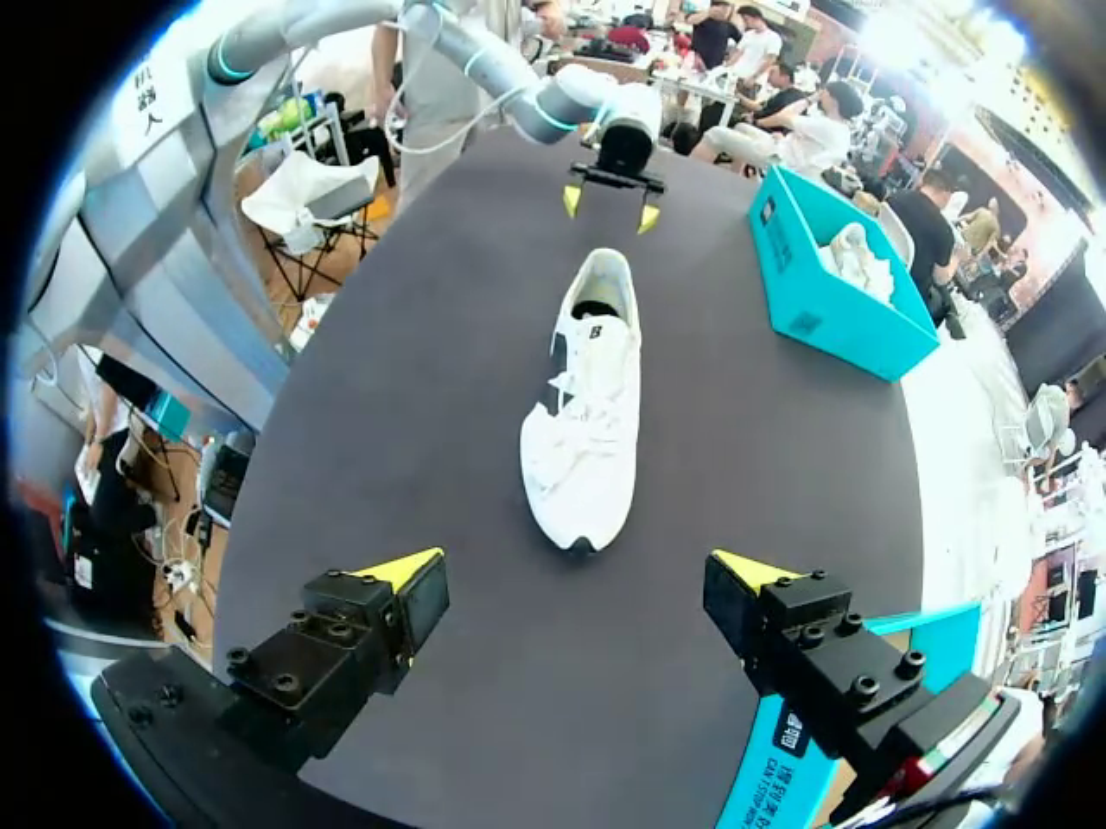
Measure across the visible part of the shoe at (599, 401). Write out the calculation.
Real span: about 8.7 cm
Edge pixels: (542, 398), (638, 404)
Span in pixels = sqrt((638 - 542)^2 + (404 - 398)^2) = 96 px
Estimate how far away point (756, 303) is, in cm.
50.1
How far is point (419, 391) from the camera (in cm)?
37.9
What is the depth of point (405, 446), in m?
0.352
